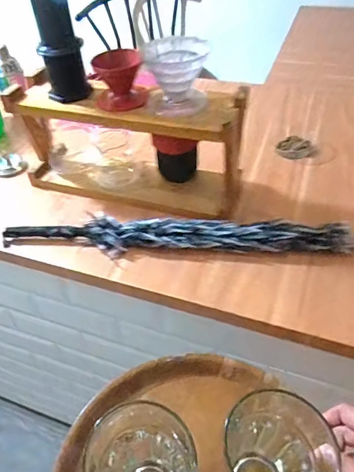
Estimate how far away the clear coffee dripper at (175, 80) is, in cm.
68.9
